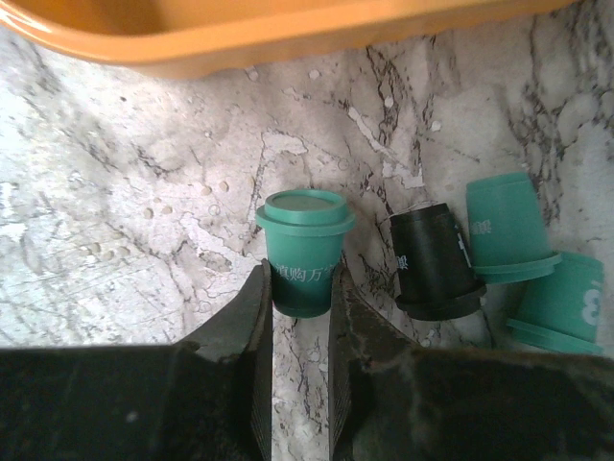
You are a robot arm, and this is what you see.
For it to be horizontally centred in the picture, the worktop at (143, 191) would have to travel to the right.
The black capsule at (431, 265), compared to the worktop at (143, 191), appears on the right side in the image.
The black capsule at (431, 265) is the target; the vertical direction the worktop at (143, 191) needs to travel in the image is down.
